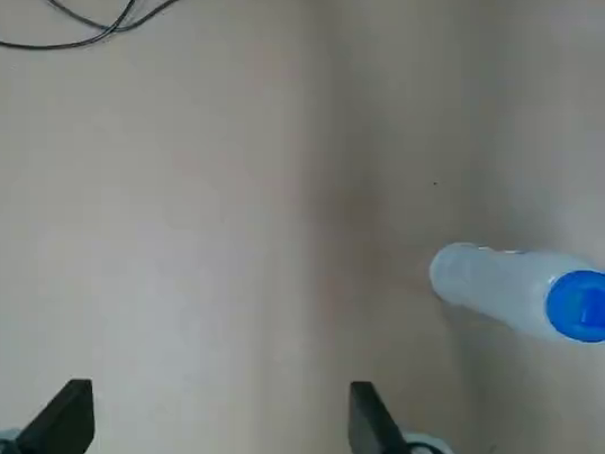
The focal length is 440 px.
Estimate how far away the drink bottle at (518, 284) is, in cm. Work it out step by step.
Physical size ≈ 8.1 cm
Opposite edges: (514, 330), (522, 251)
Size in the image = sqrt((522 - 514)^2 + (330 - 251)^2) = 79 px
Depth = focal length * physical size / size in the image = 440 * 8.1 / 79 = 45.1 cm
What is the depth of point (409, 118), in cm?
60.3
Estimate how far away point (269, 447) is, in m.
0.630
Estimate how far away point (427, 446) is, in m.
0.097
